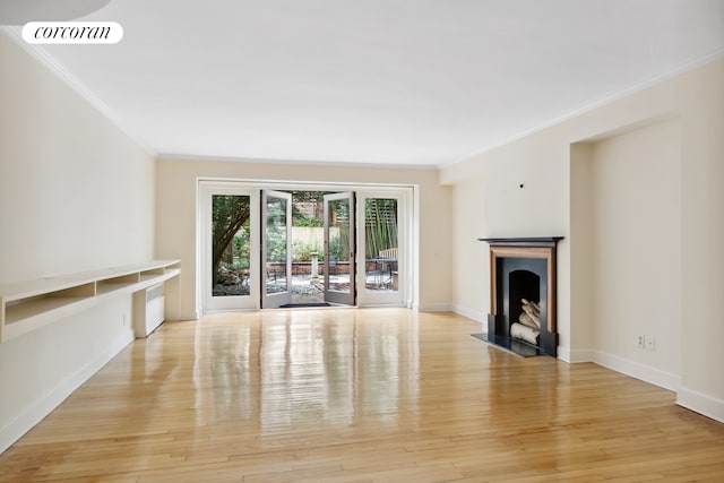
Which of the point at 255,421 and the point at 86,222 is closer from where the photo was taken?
the point at 255,421

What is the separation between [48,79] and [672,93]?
4.41 metres

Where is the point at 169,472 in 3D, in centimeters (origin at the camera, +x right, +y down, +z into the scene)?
(-96, 115, 220)

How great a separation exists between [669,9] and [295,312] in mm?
5874

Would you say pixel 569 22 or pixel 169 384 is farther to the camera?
pixel 169 384

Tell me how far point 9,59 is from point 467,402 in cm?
362

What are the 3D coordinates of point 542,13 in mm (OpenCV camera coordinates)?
(963, -1220, 2348)

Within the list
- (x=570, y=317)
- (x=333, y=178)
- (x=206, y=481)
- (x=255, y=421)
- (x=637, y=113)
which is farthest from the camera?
(x=333, y=178)

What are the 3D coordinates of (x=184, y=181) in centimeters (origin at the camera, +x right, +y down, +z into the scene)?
(-256, -87, 635)

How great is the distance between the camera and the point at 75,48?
9.18ft

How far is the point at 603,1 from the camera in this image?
225 centimetres

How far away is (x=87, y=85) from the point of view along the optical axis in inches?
137

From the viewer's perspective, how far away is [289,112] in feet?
13.5

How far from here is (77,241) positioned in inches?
135

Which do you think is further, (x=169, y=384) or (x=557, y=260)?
(x=557, y=260)

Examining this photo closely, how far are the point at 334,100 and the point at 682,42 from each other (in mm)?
2458

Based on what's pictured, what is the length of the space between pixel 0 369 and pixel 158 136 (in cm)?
336

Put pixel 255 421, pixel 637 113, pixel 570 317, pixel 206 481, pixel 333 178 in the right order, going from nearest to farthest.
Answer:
pixel 206 481
pixel 255 421
pixel 637 113
pixel 570 317
pixel 333 178

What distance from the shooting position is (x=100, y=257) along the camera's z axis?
12.9ft

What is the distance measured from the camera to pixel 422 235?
7.20 m

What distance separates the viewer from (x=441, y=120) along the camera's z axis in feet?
14.5

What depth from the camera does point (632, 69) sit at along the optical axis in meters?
3.15

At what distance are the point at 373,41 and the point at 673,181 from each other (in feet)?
8.54
